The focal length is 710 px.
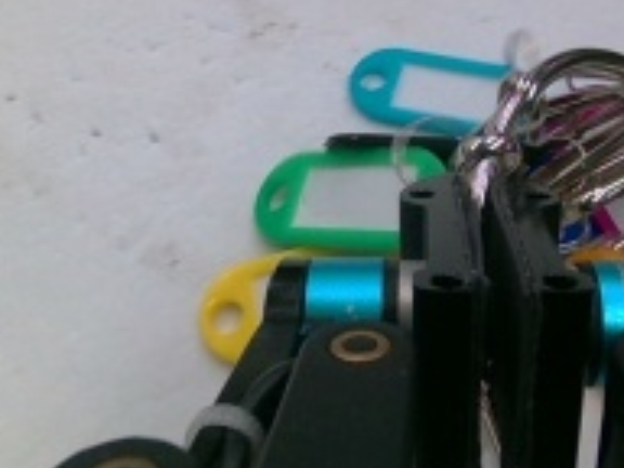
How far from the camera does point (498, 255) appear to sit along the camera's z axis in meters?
0.09

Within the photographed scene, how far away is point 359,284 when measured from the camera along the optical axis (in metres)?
0.09

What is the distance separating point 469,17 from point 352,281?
12.0cm

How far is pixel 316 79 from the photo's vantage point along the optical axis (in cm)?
17.8

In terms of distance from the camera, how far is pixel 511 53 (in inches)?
6.94

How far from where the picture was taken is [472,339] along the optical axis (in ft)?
0.27

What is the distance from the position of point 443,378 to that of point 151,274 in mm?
91

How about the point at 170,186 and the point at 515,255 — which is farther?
the point at 170,186

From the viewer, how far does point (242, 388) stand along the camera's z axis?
0.258 ft

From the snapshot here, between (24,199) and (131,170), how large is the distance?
24 millimetres

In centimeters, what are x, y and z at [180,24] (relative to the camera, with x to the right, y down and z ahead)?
(-3.4, -5.6, 19.1)

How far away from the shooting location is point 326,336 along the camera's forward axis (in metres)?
0.08

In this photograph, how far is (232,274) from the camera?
15.5cm

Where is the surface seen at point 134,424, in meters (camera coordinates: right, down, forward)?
(-0.034, 0.037, 0.144)

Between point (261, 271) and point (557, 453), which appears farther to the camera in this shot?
point (261, 271)

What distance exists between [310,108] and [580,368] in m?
0.11

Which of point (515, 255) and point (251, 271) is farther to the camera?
point (251, 271)

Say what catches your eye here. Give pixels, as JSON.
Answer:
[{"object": "key ring", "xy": [602, 131]}]
